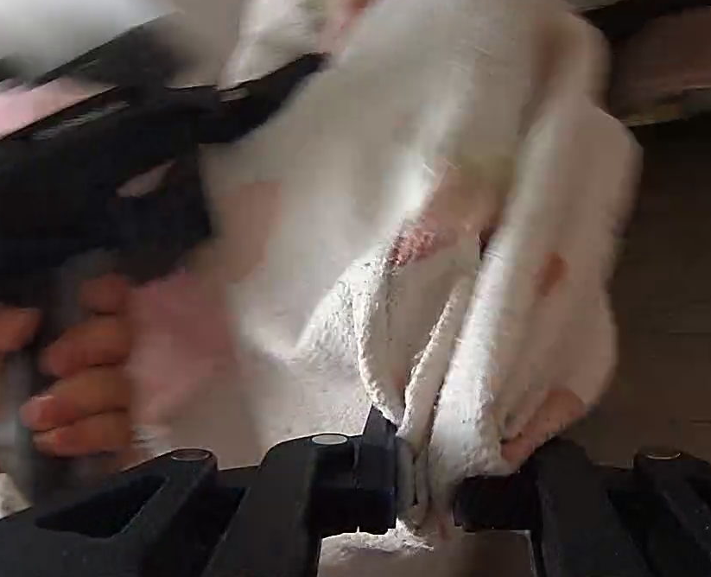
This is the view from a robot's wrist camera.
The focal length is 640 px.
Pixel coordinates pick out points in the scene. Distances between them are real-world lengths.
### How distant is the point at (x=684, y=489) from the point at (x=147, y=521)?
0.067m

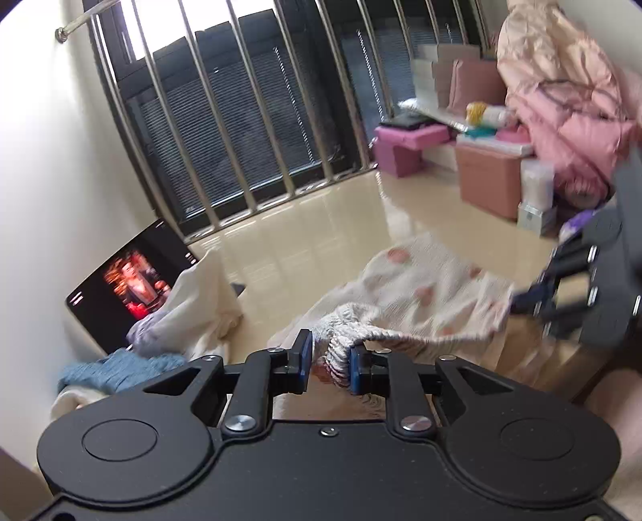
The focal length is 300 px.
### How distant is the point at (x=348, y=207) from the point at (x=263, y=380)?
0.693m

